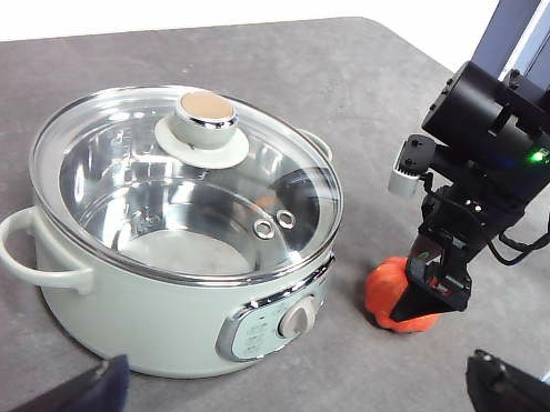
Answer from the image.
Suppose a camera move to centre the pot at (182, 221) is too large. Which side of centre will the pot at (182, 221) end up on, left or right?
Right.
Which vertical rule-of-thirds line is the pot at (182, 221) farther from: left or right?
Right.
